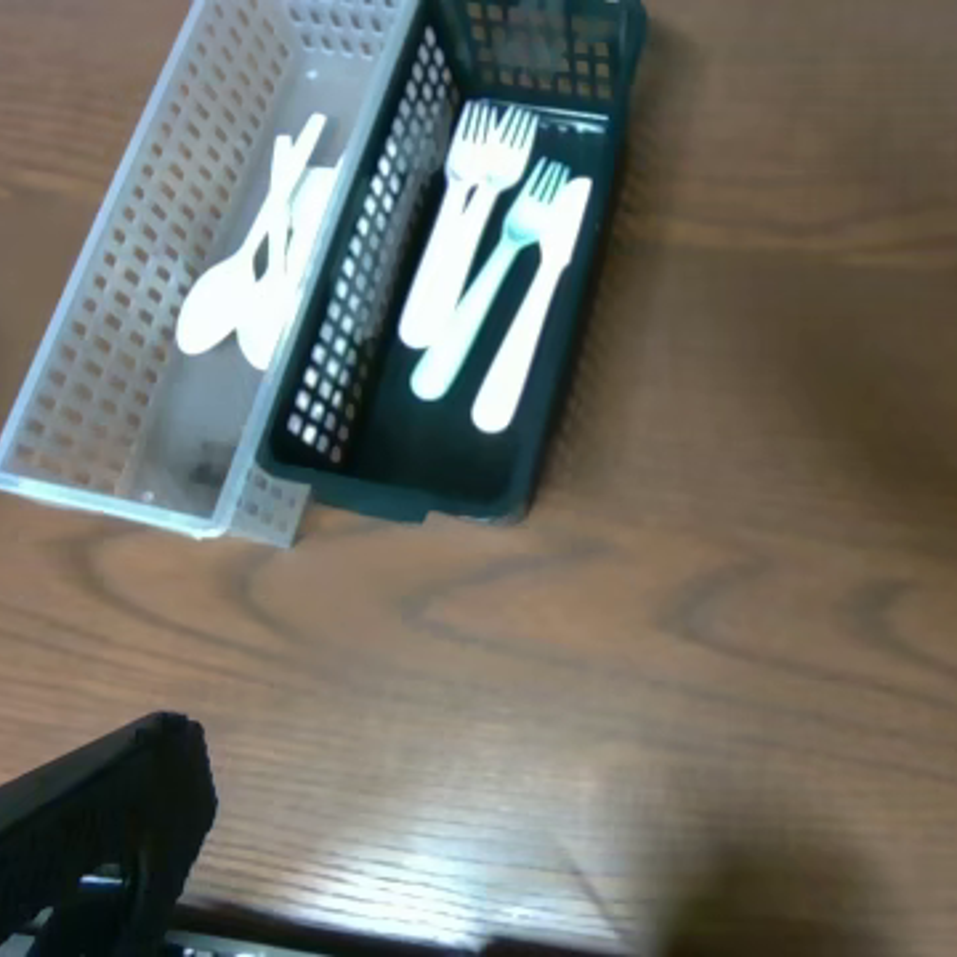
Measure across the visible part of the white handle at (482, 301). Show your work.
Actual span ≈ 10.5 cm
Edge pixels: (419, 398), (519, 247)
Apparent span = √((519 − 419)² + (398 − 247)²) = 181 px
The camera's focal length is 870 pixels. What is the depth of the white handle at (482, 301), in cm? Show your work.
Depth = focal length × actual span ÷ apparent span = 870 × 10.5 ÷ 181 = 50.5 cm
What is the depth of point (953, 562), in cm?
44.1
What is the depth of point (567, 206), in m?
0.504
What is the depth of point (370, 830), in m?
0.426
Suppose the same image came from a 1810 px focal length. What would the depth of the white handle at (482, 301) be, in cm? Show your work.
Depth = focal length × actual span ÷ apparent span = 1810 × 10.5 ÷ 181 = 105.0 cm
